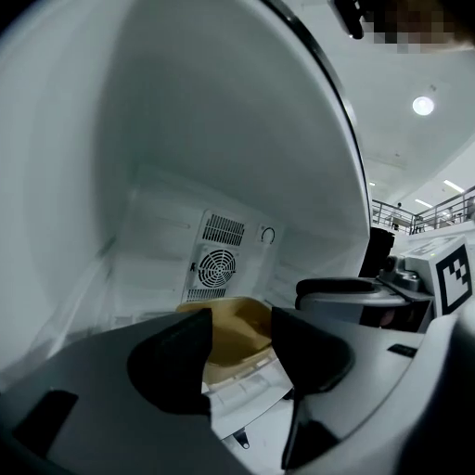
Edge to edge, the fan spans three inches.
